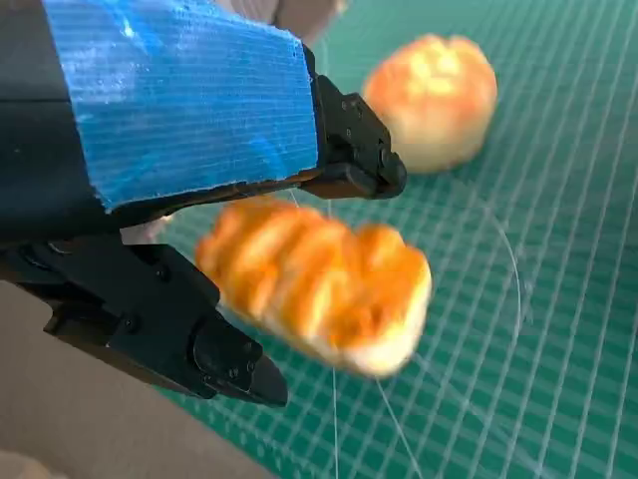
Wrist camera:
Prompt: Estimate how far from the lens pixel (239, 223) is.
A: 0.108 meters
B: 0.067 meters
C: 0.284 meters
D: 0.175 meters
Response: D

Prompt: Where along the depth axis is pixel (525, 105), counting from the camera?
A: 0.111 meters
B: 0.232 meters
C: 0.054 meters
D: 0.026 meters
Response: B

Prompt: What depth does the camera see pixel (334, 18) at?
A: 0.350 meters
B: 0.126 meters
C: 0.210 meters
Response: A

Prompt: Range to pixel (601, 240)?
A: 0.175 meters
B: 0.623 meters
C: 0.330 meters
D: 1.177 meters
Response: A

